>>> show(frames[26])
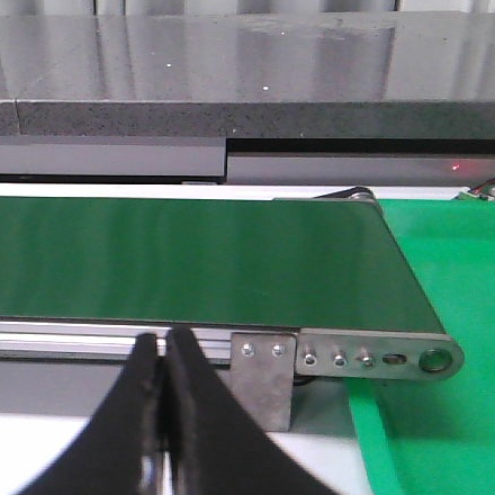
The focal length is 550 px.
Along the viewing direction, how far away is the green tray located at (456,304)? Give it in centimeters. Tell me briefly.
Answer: About 39.4 centimetres from the camera.
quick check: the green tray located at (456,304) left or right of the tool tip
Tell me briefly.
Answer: Should be right.
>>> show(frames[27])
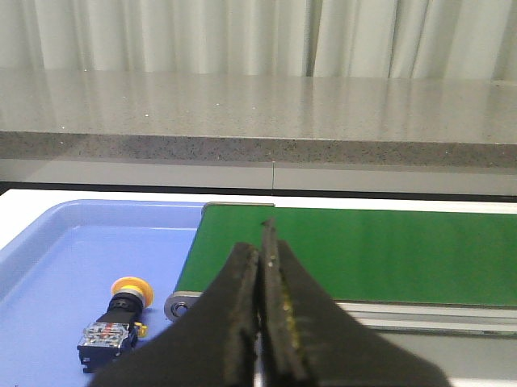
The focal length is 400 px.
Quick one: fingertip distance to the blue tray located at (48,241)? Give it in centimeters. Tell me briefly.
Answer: The fingertips are 43.0 centimetres from the blue tray located at (48,241).
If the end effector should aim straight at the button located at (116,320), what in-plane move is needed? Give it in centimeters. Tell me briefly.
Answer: 11.3 centimetres to the left and 15.1 centimetres down should do it.
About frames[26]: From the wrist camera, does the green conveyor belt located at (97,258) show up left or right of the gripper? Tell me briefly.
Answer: Left, that's it.
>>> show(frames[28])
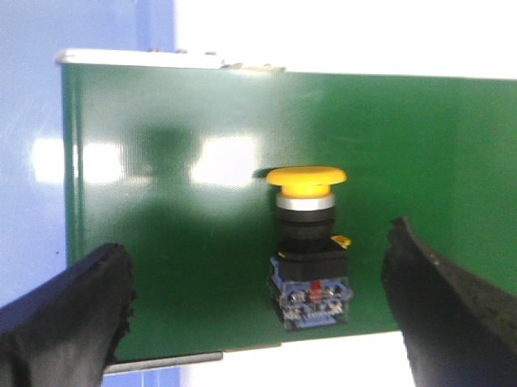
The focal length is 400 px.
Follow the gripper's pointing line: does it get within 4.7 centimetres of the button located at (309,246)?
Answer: Yes
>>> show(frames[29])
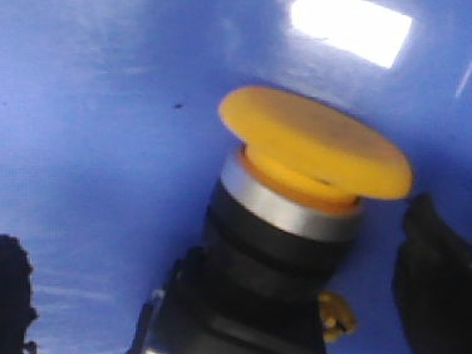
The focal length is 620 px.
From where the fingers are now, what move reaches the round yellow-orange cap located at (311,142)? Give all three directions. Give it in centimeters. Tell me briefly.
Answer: Shift 1.9 centimetres to the right, 3.0 centimetres up and 0.8 centimetres forward.
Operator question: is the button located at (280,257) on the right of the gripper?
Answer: Yes
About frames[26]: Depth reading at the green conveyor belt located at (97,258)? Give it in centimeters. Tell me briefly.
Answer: The depth is 34.6 centimetres.
